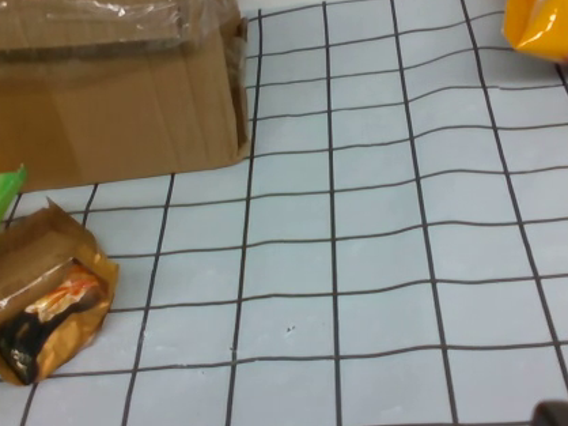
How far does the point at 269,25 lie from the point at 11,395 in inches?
14.12

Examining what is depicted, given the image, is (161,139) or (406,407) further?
(161,139)

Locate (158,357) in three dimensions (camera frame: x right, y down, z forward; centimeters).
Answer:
(-6.0, 6.9, 39.0)

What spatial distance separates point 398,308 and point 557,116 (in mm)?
181

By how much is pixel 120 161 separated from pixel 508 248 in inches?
8.93

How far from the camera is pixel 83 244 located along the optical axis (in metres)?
0.42

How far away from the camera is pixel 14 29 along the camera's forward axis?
41.5 cm

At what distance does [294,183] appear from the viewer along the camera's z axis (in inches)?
18.95

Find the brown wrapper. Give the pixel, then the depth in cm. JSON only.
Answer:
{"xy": [18, 302], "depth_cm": 39.3}

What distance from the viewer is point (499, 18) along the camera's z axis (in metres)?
0.60

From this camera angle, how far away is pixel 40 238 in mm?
432

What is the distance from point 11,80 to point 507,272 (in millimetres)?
275

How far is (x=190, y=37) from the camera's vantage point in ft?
1.38

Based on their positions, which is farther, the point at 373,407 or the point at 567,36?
the point at 567,36

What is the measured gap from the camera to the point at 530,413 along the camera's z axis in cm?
34.5

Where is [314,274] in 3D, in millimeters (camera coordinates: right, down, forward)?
(16, 31, 421)

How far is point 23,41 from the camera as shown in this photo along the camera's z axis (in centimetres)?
42.0

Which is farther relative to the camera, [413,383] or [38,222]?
[38,222]
